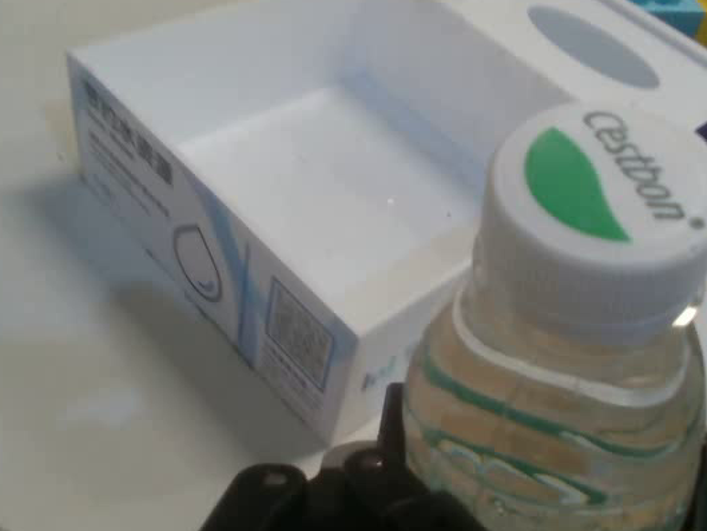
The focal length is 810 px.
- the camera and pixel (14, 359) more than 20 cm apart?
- yes
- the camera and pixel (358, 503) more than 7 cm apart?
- yes
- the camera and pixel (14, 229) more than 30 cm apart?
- yes
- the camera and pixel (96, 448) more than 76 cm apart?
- no
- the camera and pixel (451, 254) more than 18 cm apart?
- yes
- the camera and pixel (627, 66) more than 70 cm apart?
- no
